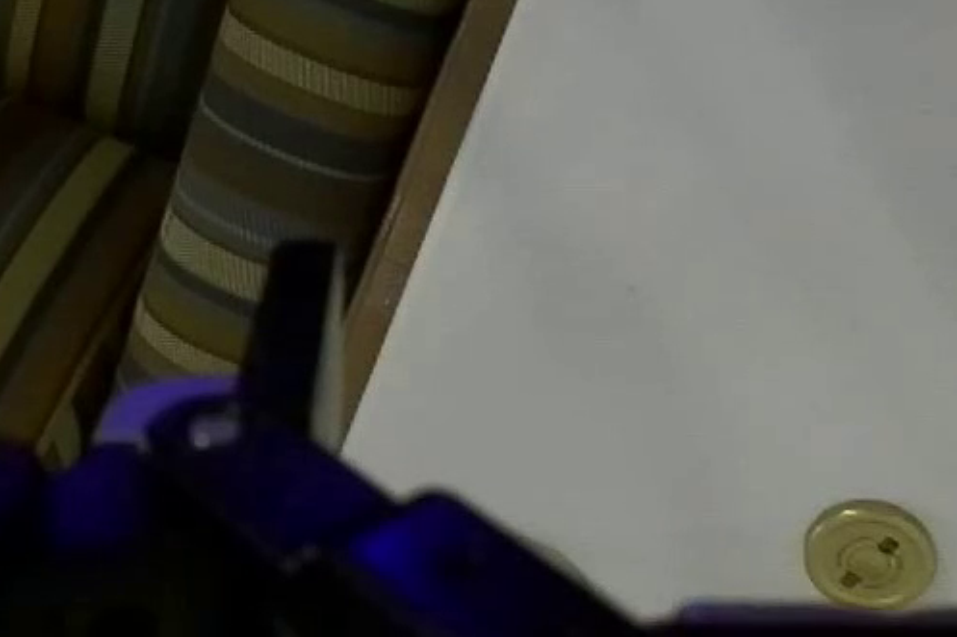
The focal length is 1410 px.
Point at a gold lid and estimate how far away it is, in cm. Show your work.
Pixel: (869, 543)
Opposite edges: (805, 555), (934, 555)
Size in pixels = 934 - 805 = 129 px
True size ≈ 6.6 cm
Depth = focal length × true size / size in pixels = 1410 × 6.6 / 129 = 72.1 cm
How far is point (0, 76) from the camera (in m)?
1.030
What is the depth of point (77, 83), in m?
1.020
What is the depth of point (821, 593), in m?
0.774
